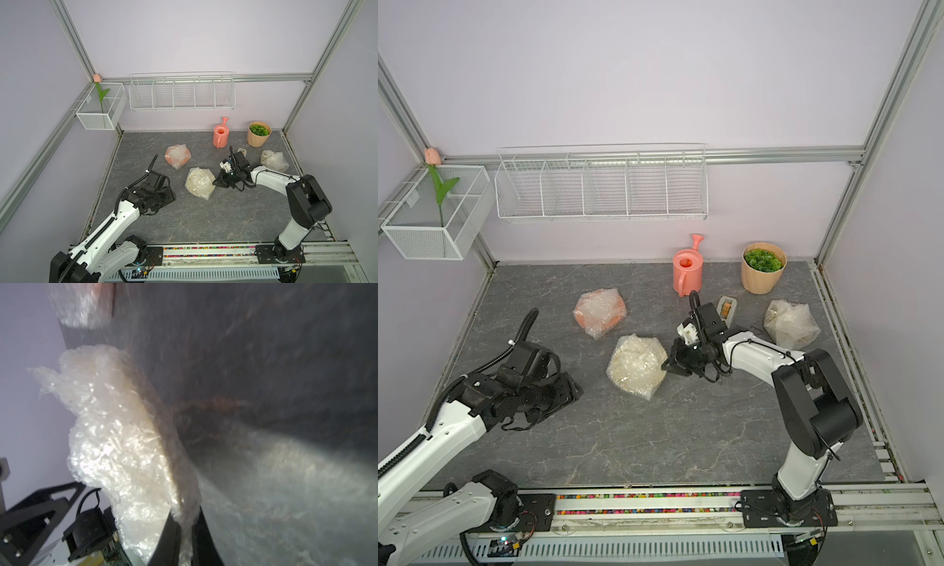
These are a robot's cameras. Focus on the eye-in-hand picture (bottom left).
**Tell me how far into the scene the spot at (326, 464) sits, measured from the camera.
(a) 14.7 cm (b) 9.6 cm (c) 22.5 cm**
b

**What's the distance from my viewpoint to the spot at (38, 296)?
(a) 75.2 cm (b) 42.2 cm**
b

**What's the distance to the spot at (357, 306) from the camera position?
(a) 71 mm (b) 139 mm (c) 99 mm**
a

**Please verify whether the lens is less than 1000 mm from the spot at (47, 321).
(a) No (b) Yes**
b

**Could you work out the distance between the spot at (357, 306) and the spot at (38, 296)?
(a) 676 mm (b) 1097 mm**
a

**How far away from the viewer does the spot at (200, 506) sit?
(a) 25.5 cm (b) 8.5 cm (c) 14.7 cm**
b

